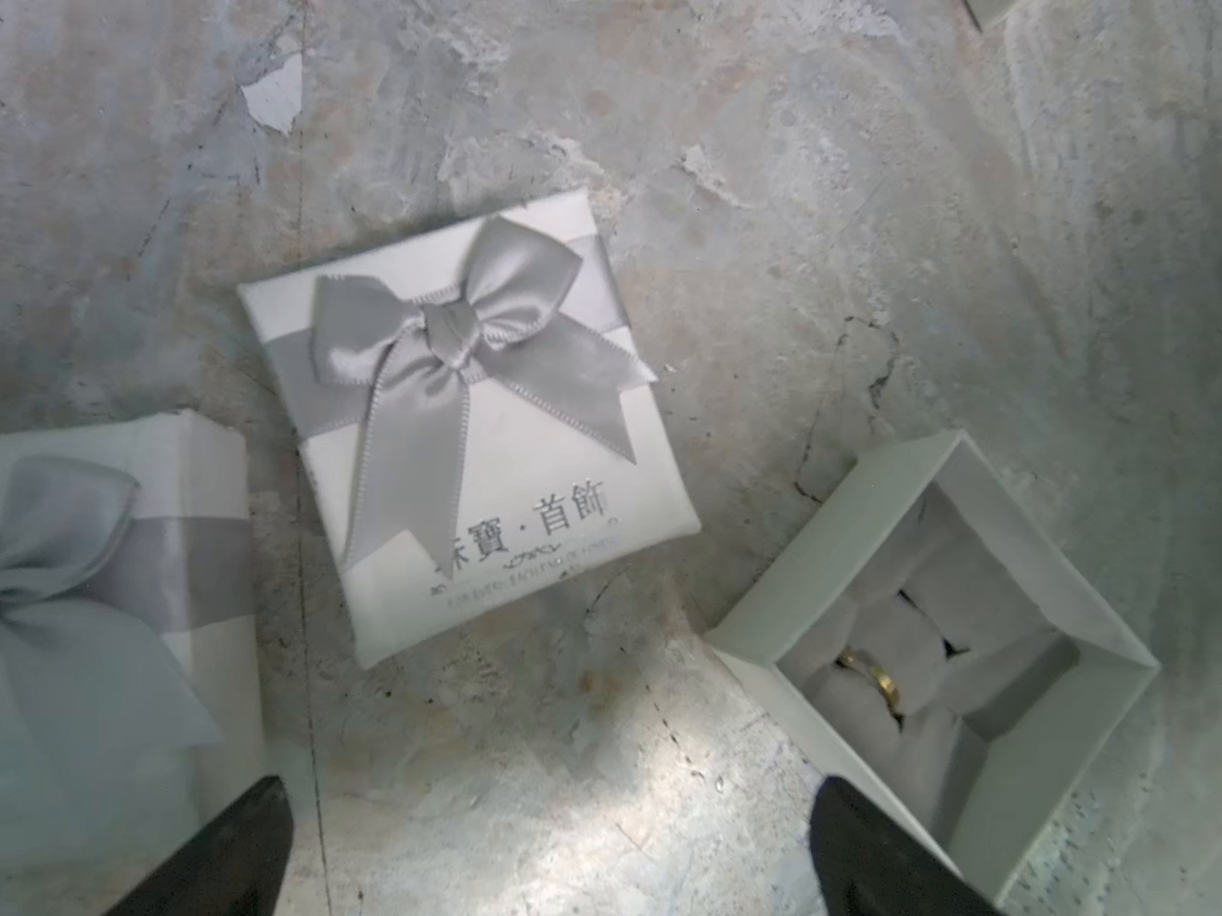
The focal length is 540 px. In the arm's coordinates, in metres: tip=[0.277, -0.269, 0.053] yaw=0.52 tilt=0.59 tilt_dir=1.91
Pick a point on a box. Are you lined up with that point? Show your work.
Box: pixel (920, 574)
Spot straight below the gripper: (529, 716)
Error right in the picture ≈ 0.105 m
Error up in the picture ≈ 0.034 m
Picture right, in the arm's axes = (cos(yaw), sin(yaw)) = (cos(0.52), sin(0.52)) = (0.868, 0.497)
Picture up, in the arm's axes = (-sin(yaw), cos(yaw)) = (-0.497, 0.868)
Move = error right × picture right + error up × picture up = 0.105 × (0.868, 0.497) + 0.034 × (-0.497, 0.868) = (0.074, 0.082) m
Goal = tip + move = (0.277, -0.269) + (0.074, 0.082) = (0.351, -0.187) m
Length of the move = √(0.074² + 0.082²) = 0.110 m
Lined up (within 0.02 m)? 0.110 ≥ 0.02, so no
